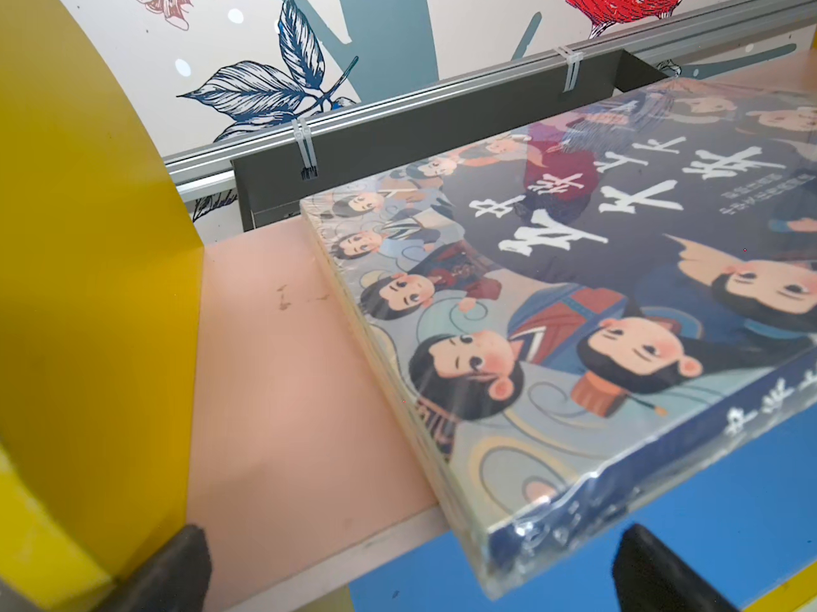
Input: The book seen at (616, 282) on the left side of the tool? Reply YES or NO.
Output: NO
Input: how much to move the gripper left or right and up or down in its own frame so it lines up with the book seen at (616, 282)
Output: right 58 millimeters, then up 40 millimeters
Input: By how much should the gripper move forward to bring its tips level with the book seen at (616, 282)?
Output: 44 millimeters
